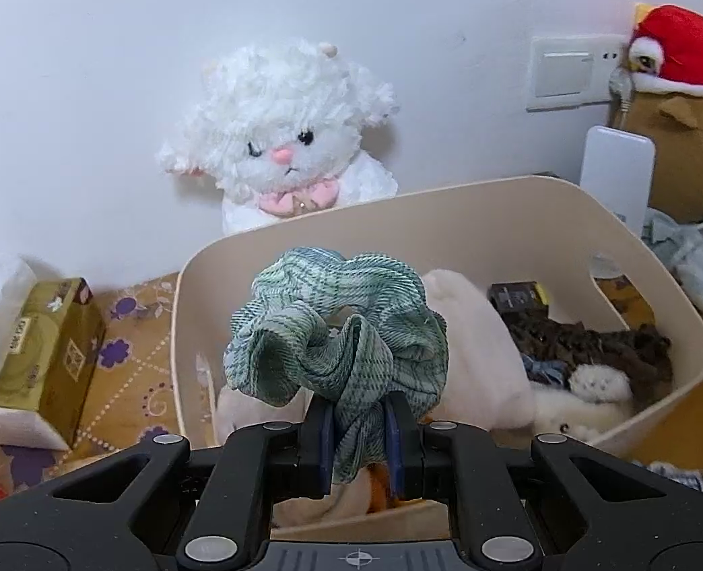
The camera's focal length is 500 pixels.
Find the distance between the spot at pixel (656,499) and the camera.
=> 0.063 m
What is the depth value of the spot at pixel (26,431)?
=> 0.317 m
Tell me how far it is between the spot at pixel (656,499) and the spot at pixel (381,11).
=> 0.418 m
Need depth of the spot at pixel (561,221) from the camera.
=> 0.364 m
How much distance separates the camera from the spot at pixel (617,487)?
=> 0.074 m
